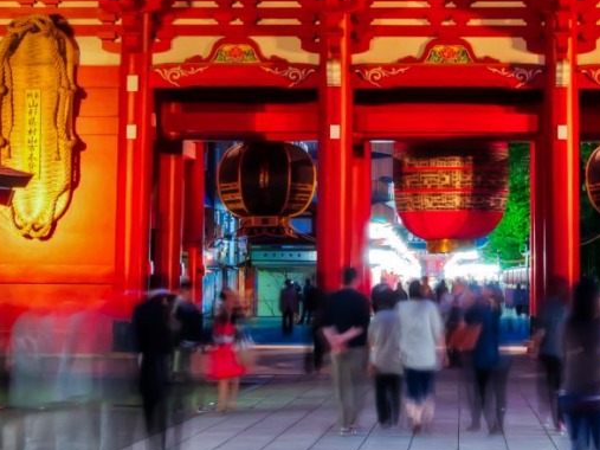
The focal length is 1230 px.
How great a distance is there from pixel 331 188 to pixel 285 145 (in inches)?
130

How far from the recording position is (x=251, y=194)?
65.2 ft

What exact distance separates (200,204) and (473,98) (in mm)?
6266

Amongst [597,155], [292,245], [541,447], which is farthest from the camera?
[292,245]

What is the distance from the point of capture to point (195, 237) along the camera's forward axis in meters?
22.6

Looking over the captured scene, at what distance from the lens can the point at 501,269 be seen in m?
56.3

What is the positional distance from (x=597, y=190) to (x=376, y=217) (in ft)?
92.1

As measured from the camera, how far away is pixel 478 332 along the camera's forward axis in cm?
1128

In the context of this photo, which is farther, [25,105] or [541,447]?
[25,105]

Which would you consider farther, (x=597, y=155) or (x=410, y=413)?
(x=597, y=155)

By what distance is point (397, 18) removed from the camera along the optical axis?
56.5 ft

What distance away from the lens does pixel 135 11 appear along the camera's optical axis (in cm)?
1698

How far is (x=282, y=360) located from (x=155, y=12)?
6.28m

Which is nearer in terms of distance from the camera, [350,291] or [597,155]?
[350,291]

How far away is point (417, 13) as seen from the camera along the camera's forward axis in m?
17.1

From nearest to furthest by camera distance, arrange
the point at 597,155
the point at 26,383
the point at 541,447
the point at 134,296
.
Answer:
the point at 26,383 → the point at 541,447 → the point at 134,296 → the point at 597,155

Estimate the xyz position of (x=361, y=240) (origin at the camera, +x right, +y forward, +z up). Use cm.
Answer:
(89, 1742, -23)

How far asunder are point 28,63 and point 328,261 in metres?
4.92

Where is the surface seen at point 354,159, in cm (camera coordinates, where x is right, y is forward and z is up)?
(84, 1849, 99)

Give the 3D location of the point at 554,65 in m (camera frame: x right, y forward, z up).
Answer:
(3.49, 16.55, 2.18)

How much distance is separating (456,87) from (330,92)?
6.25ft

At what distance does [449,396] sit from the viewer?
14.7 m

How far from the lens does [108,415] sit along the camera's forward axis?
8602 millimetres
